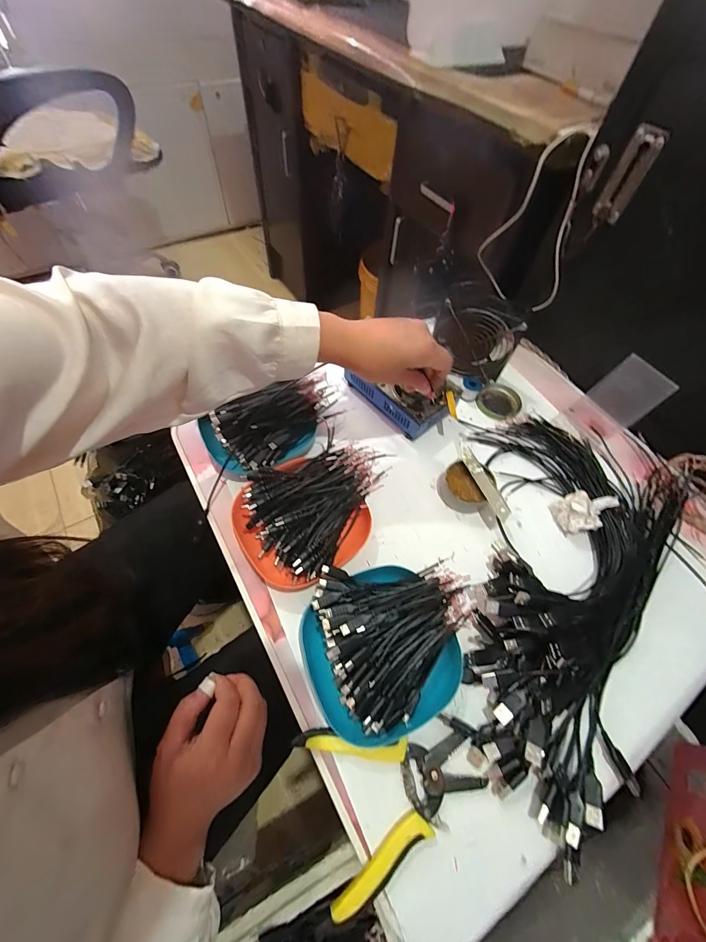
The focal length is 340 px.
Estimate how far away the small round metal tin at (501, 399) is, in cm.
54.0
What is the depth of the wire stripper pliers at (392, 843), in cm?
29.4
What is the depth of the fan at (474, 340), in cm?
50.7
